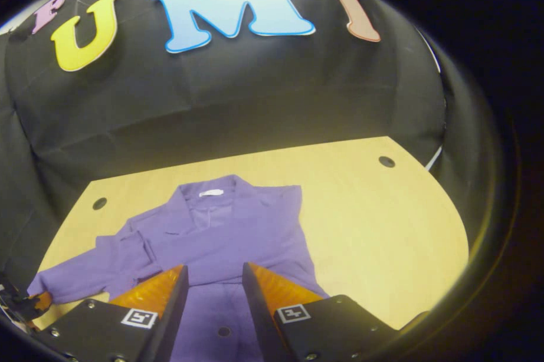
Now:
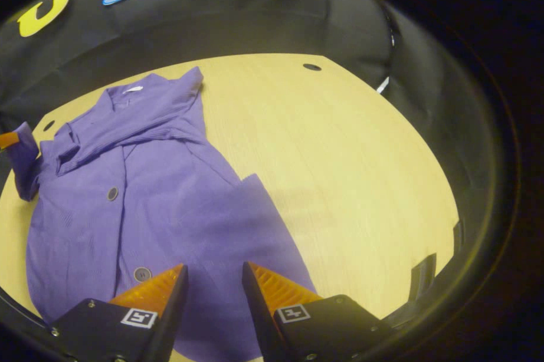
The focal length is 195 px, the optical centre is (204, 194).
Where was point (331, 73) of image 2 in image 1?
[406, 168]
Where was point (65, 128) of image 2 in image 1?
[132, 232]
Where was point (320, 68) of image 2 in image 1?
[393, 162]
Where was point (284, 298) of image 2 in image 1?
on the gripper
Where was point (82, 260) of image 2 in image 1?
out of view
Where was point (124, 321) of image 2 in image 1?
on the gripper
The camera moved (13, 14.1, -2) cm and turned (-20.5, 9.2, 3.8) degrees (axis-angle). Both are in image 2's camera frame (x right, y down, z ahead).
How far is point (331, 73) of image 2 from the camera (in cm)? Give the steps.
In image 1: (406, 168)
Lens distortion: too large to triangulate
Depth by eye ≈ 33.2 cm
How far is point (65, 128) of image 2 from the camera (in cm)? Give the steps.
In image 1: (132, 232)
Lens distortion: too large to triangulate
Depth by eye ≈ 30.6 cm
